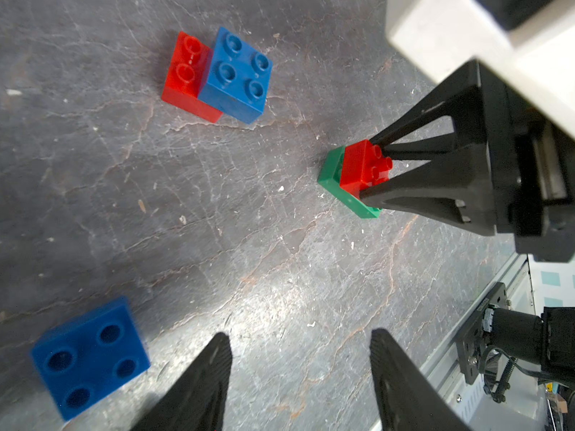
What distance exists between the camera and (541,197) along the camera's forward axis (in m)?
0.092

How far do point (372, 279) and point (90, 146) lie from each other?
9.19 inches

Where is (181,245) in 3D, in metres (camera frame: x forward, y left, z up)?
(0.144, 0.061, -0.016)

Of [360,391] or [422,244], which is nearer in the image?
[360,391]

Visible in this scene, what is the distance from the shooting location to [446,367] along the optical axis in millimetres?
309

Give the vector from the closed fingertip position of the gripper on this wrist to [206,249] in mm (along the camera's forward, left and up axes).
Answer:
(55, 54, 29)

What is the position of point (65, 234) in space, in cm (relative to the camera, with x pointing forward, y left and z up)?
(11.7, 10.3, -0.8)

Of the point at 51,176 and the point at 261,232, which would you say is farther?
the point at 261,232

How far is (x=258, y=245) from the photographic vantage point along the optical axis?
17.1 centimetres

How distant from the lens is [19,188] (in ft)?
0.361

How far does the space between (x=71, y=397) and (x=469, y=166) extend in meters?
0.190

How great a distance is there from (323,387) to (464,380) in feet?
0.888

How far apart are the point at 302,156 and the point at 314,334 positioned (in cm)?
13.5

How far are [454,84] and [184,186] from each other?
0.161m

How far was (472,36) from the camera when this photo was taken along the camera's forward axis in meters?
0.066

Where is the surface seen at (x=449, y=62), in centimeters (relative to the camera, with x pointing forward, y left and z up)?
(7.4, -5.2, 4.6)

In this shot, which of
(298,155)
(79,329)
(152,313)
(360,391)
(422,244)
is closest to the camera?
(79,329)

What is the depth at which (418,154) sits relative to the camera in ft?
0.557

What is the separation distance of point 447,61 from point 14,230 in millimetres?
180

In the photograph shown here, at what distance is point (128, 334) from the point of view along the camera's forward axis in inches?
4.41

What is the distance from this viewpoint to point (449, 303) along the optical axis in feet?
1.051

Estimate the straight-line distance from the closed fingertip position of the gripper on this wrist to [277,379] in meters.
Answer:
0.099

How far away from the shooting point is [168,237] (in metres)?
0.140

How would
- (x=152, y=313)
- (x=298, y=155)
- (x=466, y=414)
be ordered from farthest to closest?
1. (x=466, y=414)
2. (x=298, y=155)
3. (x=152, y=313)

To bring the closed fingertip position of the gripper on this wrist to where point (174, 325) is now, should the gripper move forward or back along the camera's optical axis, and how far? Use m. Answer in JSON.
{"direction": "forward", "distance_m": 0.044}

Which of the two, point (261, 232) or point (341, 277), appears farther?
point (341, 277)

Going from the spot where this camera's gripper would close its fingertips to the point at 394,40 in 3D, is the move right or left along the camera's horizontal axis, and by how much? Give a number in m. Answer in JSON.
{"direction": "right", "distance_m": 0.029}
